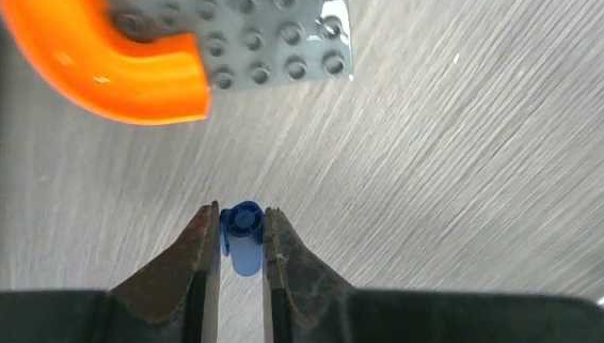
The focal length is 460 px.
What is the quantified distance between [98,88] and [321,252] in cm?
16.8

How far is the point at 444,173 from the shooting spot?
9.91 inches

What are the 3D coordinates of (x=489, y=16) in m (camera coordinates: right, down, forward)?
(0.076, -0.064, 0.197)

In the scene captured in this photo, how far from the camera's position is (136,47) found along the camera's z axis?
18.4cm

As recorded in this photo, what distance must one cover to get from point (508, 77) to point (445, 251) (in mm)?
118

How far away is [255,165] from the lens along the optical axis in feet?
0.810

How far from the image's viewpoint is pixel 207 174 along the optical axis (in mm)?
251

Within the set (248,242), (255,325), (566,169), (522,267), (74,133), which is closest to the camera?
(248,242)

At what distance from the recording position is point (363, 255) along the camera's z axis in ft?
0.967

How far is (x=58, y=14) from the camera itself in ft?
0.544

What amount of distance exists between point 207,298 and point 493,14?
6.70 inches

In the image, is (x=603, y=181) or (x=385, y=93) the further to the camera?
(x=603, y=181)

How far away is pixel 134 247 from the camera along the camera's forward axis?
0.290m

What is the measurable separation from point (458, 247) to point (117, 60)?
0.720 feet

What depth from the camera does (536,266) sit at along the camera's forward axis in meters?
0.302

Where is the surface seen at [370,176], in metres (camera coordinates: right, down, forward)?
(0.036, 0.003, 0.252)

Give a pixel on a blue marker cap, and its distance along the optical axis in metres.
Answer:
[243, 238], 0.137 metres

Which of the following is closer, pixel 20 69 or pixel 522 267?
pixel 20 69
